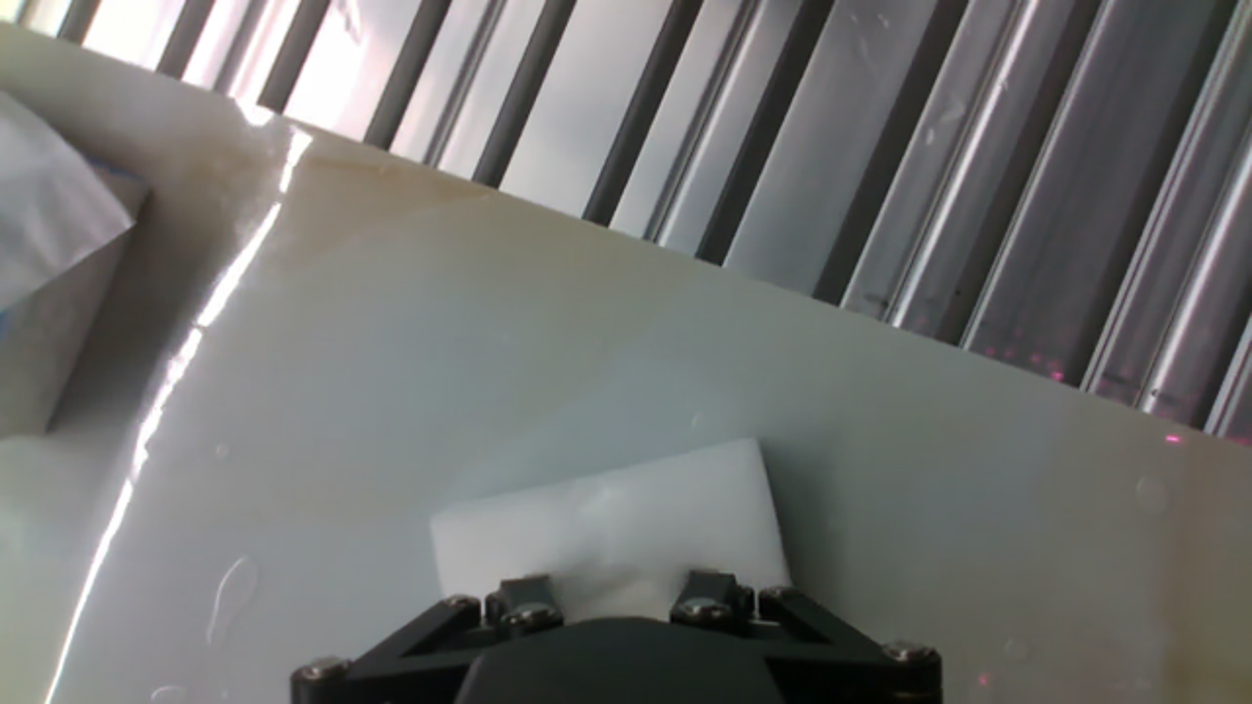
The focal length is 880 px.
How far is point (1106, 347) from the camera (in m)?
0.28
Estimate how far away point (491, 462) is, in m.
0.29
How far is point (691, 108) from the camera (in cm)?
29.3
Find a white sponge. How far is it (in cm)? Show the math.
Pixel: (636, 525)
Opposite edges: (442, 589), (773, 512)
Span in the image = √((773 - 442)² + (589 - 512)²) = 340 px
Real span ≈ 10.1 cm
Distance = focal length × real span / span in the image = 880 × 10.1 / 340 = 26.1 cm
